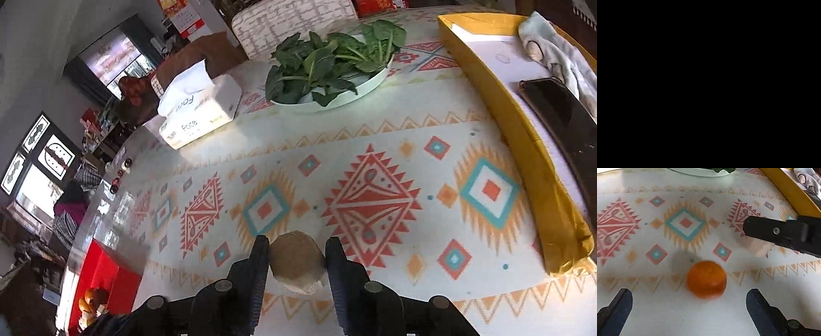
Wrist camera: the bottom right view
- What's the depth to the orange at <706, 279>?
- 12.1 centimetres
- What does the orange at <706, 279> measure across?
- 3.4 centimetres
